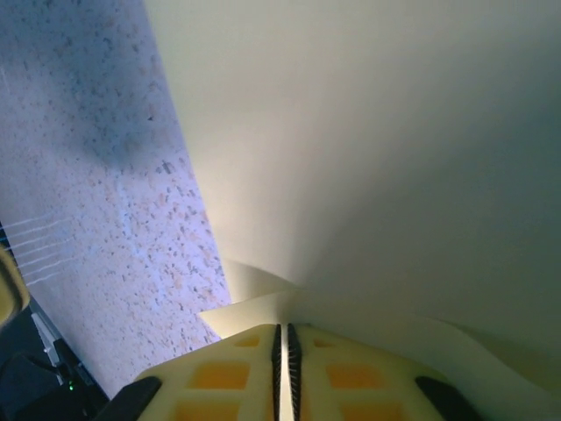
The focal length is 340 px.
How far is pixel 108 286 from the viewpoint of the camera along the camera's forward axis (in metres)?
0.21

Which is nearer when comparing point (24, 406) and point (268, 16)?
point (268, 16)

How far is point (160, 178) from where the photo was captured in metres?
0.12

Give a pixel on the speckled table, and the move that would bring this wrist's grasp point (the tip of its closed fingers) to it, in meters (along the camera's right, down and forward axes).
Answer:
(97, 175), offset (-0.088, -0.052, 0.067)

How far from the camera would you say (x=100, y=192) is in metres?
0.16

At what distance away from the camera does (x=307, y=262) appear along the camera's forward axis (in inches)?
3.17

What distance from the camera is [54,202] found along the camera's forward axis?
9.23 inches

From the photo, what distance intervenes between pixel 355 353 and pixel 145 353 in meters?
0.17

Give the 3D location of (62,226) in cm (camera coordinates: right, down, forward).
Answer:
(-15.5, 0.9, 24.1)

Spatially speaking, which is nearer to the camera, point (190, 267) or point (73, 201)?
point (190, 267)

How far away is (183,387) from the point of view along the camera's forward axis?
0.06 meters

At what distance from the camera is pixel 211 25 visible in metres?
0.08

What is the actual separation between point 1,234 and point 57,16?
53.2 centimetres

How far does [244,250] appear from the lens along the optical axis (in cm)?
9.7

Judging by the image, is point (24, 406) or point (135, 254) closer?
point (135, 254)

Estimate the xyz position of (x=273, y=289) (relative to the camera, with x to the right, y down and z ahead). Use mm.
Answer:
(-2, 21, 93)

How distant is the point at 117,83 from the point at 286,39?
7.9cm

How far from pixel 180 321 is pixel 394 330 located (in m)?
0.10
